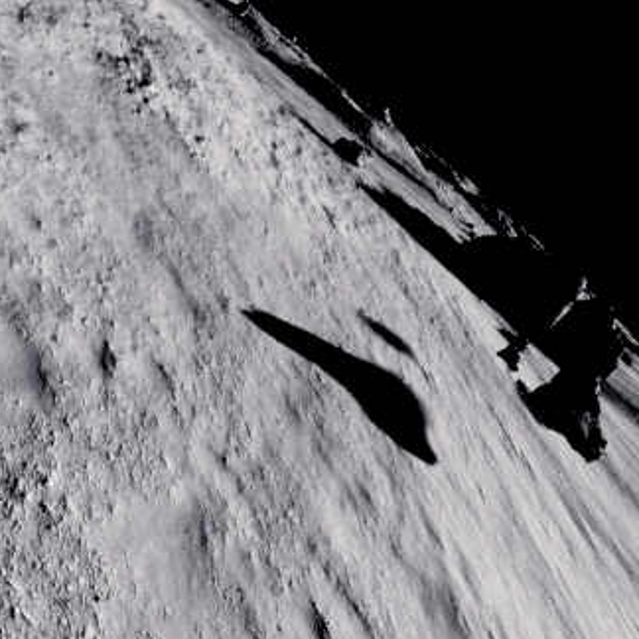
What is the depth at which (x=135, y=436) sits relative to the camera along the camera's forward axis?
7831 millimetres

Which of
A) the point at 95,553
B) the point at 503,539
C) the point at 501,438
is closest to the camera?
the point at 95,553

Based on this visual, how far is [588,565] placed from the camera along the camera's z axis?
21540 mm

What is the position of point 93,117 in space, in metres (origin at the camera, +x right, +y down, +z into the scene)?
(-4.66, -4.22, 12.64)

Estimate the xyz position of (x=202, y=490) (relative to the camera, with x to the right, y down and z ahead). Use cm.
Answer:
(-141, 197, 822)

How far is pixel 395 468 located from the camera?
1348 cm

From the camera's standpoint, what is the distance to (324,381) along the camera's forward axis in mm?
13501

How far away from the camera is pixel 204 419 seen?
9.24m

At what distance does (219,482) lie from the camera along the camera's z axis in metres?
8.61

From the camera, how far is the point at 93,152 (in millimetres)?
11704

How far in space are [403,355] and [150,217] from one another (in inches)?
396

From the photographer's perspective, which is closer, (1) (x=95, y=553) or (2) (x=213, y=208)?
(1) (x=95, y=553)

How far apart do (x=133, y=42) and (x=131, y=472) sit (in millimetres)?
14825

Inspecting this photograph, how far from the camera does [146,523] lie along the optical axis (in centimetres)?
715

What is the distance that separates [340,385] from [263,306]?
2.38 meters

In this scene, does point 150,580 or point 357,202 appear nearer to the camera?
point 150,580

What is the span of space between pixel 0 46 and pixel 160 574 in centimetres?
984

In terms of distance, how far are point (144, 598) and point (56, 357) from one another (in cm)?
275

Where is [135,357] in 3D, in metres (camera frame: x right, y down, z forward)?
(-2.47, 0.43, 8.81)

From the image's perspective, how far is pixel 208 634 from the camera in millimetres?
6913

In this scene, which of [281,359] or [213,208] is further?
[213,208]

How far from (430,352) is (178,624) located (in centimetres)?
1714

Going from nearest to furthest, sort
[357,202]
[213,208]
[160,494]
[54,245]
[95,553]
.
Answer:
[95,553]
[160,494]
[54,245]
[213,208]
[357,202]
